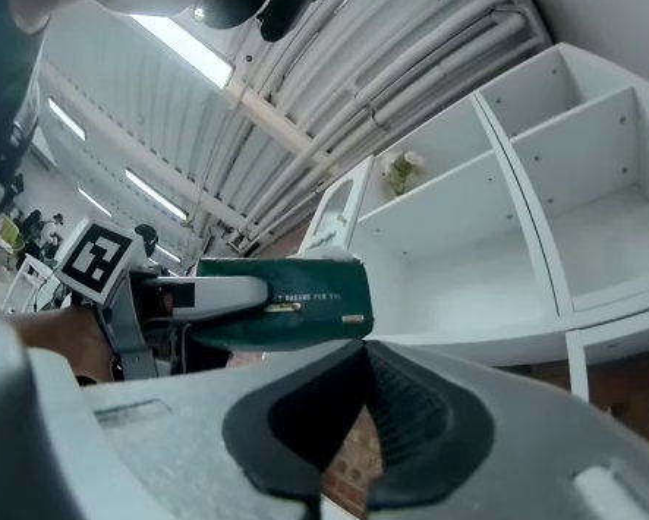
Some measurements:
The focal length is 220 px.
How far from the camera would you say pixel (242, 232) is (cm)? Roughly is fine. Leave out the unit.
312

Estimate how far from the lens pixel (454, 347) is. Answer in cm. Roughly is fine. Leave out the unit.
26

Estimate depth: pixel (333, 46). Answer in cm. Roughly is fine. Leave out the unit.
118

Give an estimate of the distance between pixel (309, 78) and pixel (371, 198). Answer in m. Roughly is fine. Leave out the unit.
1.50

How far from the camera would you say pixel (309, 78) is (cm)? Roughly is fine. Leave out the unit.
145

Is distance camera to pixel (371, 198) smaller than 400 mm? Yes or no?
no

